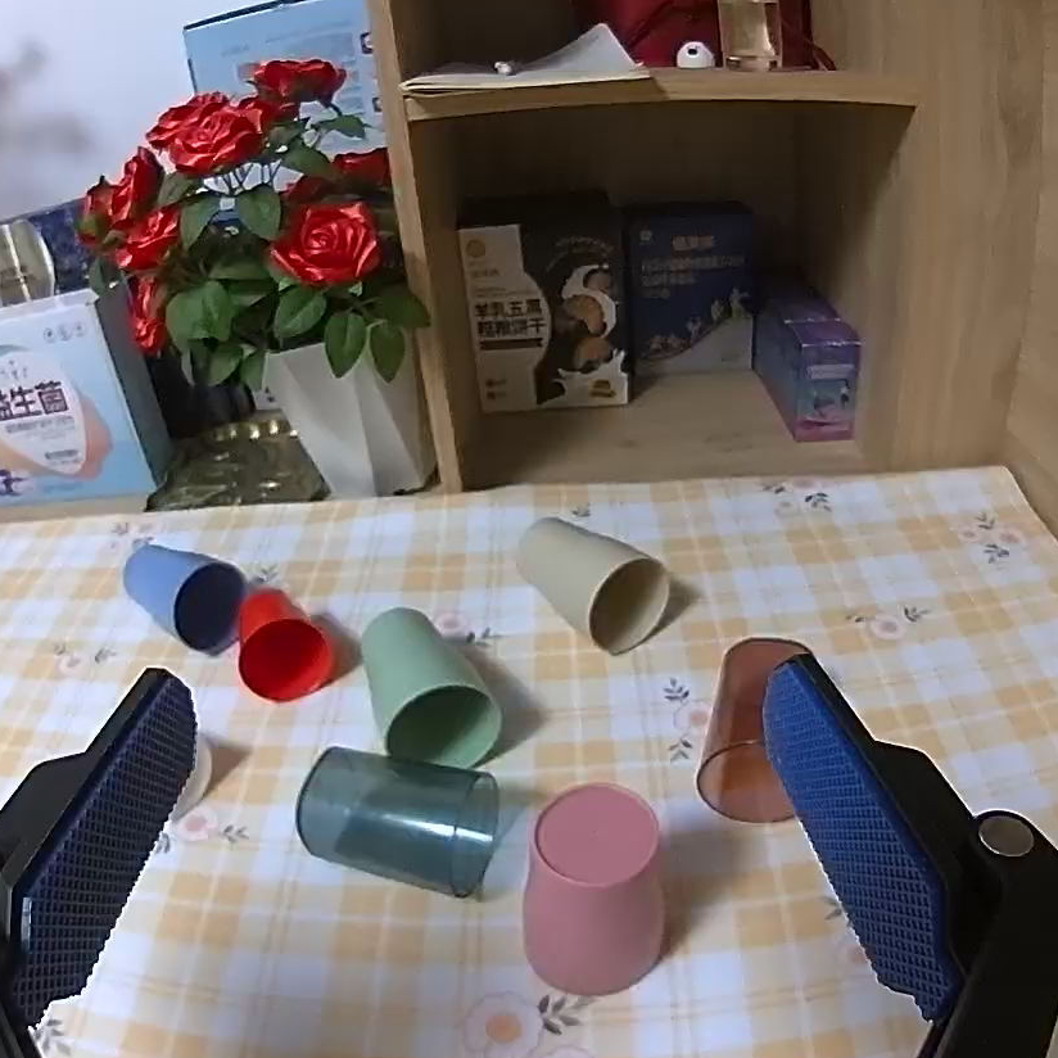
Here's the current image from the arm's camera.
[request] Which is it for the pink cup seen at (596,891) to reach the blue cup seen at (185,589): farther from the camera, or closer to it?
[reply] Farther.
[request] In comparison with the blue cup seen at (185,589), is the green cup seen at (429,686) positioned left or right in the photo?
[reply] Right.
[request] Is the red cup seen at (281,643) farther from the camera than the pink cup seen at (596,891)? Answer farther if so, closer if not.
[reply] Farther.
[request] I'm trying to figure out the layout here. Is the beige cup seen at (596,583) on the left or the right of the blue cup seen at (185,589) in the photo?
[reply] Right.
[request] To bring the dark teal cup seen at (397,821) to the blue cup seen at (185,589), is the motion to the right or to the left in the image?
[reply] Left.
[request] On the image's horizontal axis, does the red cup seen at (281,643) fall left or right of the pink cup seen at (596,891)?
[reply] Left.
[request] In the photo, compared with the red cup seen at (281,643), is the pink cup seen at (596,891) down or up?
[reply] Down.
